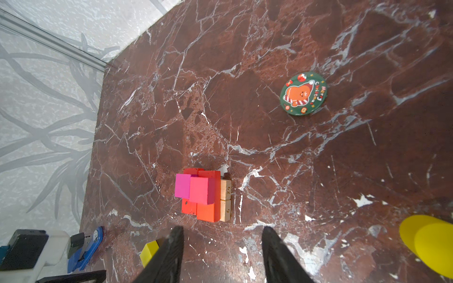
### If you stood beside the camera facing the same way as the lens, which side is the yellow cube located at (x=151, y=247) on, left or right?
Left

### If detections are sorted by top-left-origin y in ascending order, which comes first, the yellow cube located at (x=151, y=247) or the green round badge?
The green round badge

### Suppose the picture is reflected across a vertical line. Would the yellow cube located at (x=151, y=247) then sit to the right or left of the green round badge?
Right

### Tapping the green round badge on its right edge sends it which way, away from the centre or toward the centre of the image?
Toward the centre

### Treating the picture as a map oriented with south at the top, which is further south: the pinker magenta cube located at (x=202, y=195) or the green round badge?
The green round badge

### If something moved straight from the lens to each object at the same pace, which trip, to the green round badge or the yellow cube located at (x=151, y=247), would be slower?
The yellow cube

